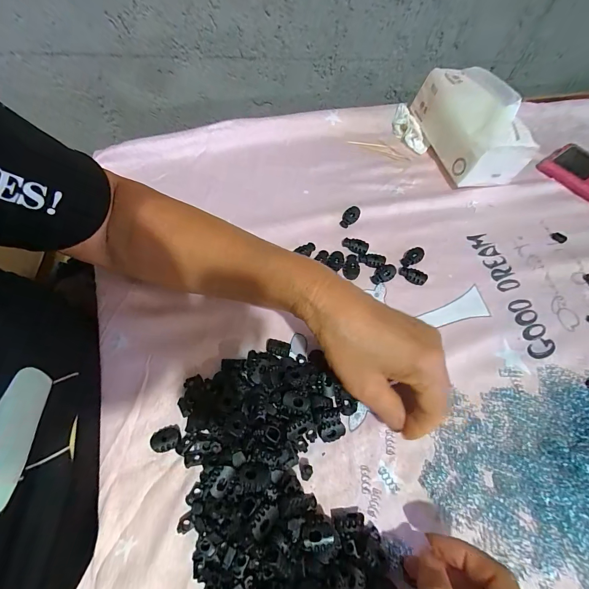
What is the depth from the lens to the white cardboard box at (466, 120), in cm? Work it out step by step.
Opposite edges: (435, 68), (508, 182)
Real span across the line of sight ≈ 18.3 cm
Apparent span = √((508 - 435)² + (182 - 68)²) = 135 px
Focal length ≈ 330 px
Depth = focal length × real span / apparent span = 330 × 18.3 / 135 = 44.7 cm
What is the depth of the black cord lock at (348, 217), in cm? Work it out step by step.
Opposite edges: (358, 208), (340, 226)
Real span across the line of sight ≈ 3.1 cm
Apparent span = √((358 - 340)² + (226 - 208)²) = 25 px
Depth = focal length × real span / apparent span = 330 × 3.1 / 25 = 40.9 cm
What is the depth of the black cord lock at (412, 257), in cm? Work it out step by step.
Opposite edges: (400, 261), (424, 251)
Real span across the line of sight ≈ 3.0 cm
Apparent span = √((424 - 400)² + (261 - 251)²) = 26 px
Depth = focal length × real span / apparent span = 330 × 3.0 / 26 = 38.1 cm
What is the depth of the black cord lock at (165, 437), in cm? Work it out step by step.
Opposite edges: (150, 439), (181, 439)
Real span across the line of sight ≈ 2.5 cm
Apparent span = 181 - 150 = 31 px
Depth = focal length × real span / apparent span = 330 × 2.5 / 31 = 26.6 cm
